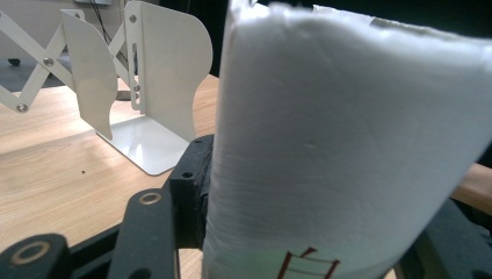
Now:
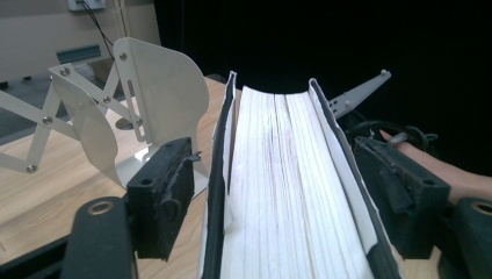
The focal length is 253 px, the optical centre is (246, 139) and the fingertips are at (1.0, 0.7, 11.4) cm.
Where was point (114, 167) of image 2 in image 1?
[109, 127]
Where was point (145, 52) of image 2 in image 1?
[155, 16]
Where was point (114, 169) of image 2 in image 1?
[109, 128]
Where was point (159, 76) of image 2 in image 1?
[165, 41]
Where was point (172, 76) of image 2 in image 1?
[178, 41]
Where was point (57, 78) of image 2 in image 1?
[69, 19]
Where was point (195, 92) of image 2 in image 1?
[199, 56]
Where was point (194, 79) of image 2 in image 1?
[200, 43]
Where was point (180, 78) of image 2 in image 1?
[186, 43]
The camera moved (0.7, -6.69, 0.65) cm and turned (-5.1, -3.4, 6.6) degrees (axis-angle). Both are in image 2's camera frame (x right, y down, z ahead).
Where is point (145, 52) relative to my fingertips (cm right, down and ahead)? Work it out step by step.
Match in image 1: (155, 16)
Lens distortion: small
With the camera's turn undone = (155, 16) rotated by (5.1, 3.4, -6.6) degrees = (153, 1)
Shift in y = 1 − 52 = -51 px
Pixels from centre = 1 − 139 = -138 px
Depth = (focal length × move down − pixels from centre × move ahead) / shift = (253 × (-6.69) − (-138) × 0.65) / (-51) = (-1692.57 − (-89.7)) / (-51) = -1602.87 / (-51) = 31.4 cm
Right of the camera = (x − centre x) × depth / focal length = (145 − 246) × 31.4 / 253 = -12.5 cm
Down from the camera = (y − centre y) × depth / focal length = (52 − 139) × 31.4 / 253 = -10.8 cm
Offset = (right, down, depth) − fingertips = (-12.5, -10.8, 31.4) − (1.0, 0.7, 11.4) = (-13.5, -11.5, 20.0) cm
Is that point where the fingertips would close? no
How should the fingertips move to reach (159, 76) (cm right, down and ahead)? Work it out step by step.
Match in image 1: (165, 41)
Lens distortion: small
With the camera's turn undone = (165, 41) rotated by (5.1, 3.4, -6.6) degrees = (166, 26)
Shift in y = 26 − 76 = -50 px
Pixels from centre = 26 − 139 = -113 px
Depth = (focal length × move down − pixels from centre × move ahead) / shift = (253 × (-6.69) − (-113) × 0.65) / (-50) = (-1692.57 − (-73.45)) / (-50) = -1619.12 / (-50) = 32.4 cm
Right of the camera = (x − centre x) × depth / focal length = (159 − 246) × 32.4 / 253 = -11.1 cm
Down from the camera = (y − centre y) × depth / focal length = (76 − 139) × 32.4 / 253 = -8.1 cm
Offset = (right, down, depth) − fingertips = (-11.1, -8.1, 32.4) − (1.0, 0.7, 11.4) = (-12.1, -8.8, 21.0) cm
Is that point where the fingertips would close? no
